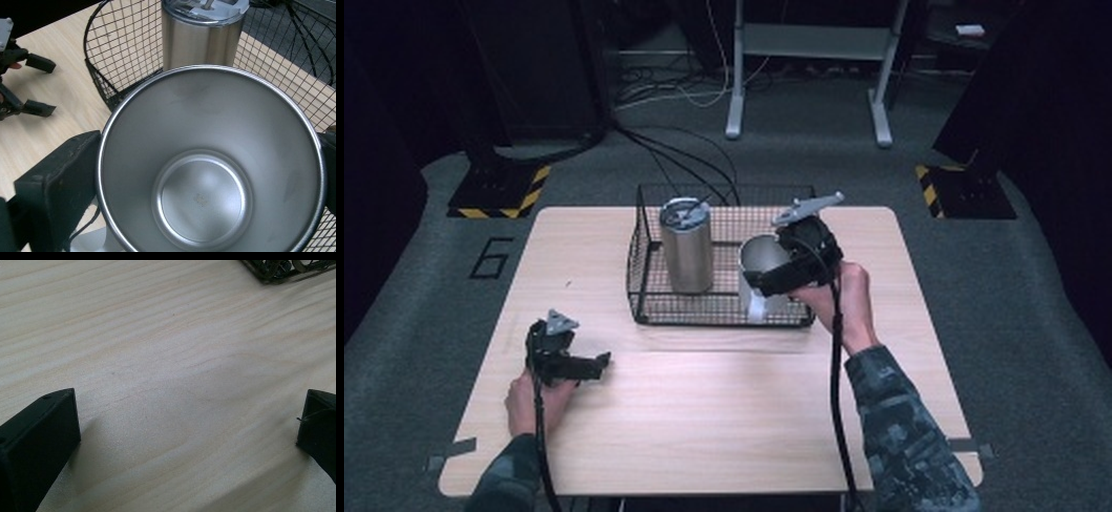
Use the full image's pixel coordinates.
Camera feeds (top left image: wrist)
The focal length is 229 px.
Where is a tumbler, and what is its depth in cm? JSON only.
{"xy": [204, 35], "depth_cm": 21.3}
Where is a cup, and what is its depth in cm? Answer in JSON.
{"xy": [204, 200], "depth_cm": 10.9}
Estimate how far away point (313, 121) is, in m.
0.369
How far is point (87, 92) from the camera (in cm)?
38.3
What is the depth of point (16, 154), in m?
0.323
